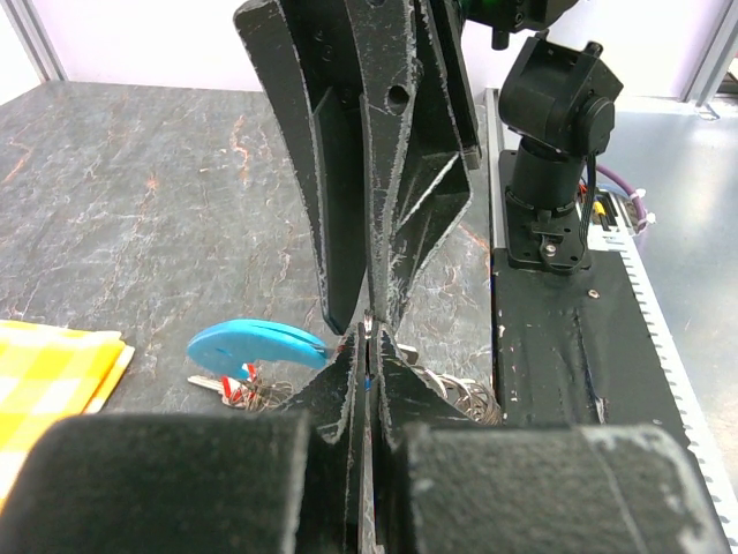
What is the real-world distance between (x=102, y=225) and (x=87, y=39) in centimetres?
47.3

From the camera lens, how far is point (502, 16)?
248mm

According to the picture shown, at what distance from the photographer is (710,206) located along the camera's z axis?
45.7cm

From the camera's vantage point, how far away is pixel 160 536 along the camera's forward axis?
0.029m

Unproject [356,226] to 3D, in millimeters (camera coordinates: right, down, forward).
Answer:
(-8, -22, 192)

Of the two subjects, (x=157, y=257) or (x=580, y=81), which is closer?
(x=580, y=81)

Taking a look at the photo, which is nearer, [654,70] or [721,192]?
[721,192]

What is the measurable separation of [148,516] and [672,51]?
2.595ft

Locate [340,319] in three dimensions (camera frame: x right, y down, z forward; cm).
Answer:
(-1.4, 1.6, 17.7)

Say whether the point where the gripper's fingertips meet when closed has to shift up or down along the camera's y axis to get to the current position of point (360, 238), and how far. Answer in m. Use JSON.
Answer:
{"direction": "up", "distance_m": 0.036}

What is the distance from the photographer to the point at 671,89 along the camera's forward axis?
25.35 inches

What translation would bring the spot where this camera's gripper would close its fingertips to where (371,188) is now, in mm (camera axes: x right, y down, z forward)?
(0, -49, 7)

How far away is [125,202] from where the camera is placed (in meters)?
0.470

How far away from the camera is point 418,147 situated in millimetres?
183

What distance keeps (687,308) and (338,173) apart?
325mm

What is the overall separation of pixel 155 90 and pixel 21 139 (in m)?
0.196

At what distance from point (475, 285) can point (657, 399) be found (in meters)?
0.152

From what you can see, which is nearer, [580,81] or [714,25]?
[580,81]

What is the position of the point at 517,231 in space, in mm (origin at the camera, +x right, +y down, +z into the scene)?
(130, -43, 414)

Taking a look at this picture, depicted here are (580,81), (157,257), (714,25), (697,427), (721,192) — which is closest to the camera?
(697,427)

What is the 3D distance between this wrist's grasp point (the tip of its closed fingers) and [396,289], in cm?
2.1

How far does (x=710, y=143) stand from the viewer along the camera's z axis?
554mm

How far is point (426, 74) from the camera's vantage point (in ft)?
0.531

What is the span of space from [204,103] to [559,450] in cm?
72.3

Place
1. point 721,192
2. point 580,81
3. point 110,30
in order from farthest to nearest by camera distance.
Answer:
point 110,30 → point 721,192 → point 580,81

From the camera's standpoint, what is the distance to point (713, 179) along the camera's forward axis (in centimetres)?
49.4

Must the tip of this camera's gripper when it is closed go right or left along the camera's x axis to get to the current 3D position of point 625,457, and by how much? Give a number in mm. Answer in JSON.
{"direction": "right", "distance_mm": 19}
